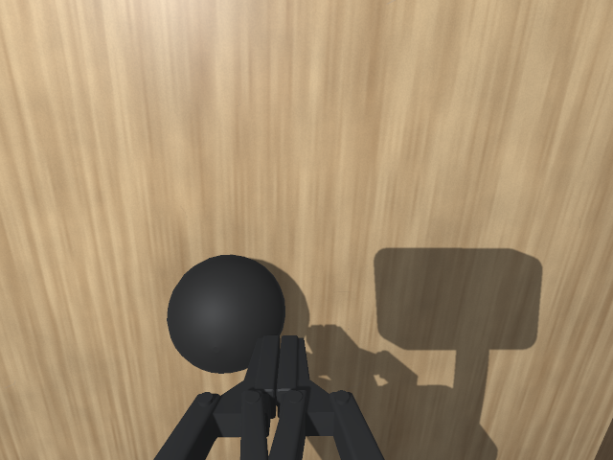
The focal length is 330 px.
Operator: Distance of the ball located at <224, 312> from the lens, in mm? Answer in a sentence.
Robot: The estimated depth of the ball located at <224, 312> from the camera is 139 mm.
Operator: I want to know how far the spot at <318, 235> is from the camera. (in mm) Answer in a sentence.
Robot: The camera sees the spot at <318, 235> at a depth of 185 mm.
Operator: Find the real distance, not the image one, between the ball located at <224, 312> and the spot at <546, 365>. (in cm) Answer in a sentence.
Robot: The spot at <546, 365> lies at a distance from the ball located at <224, 312> of about 21.7 cm.
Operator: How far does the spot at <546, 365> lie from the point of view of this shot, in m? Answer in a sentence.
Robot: Looking through the camera, the spot at <546, 365> is about 0.221 m away.
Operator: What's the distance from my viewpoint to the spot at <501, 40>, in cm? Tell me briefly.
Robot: The depth of the spot at <501, 40> is 15.6 cm.
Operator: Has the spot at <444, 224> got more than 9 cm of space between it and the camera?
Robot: Yep.
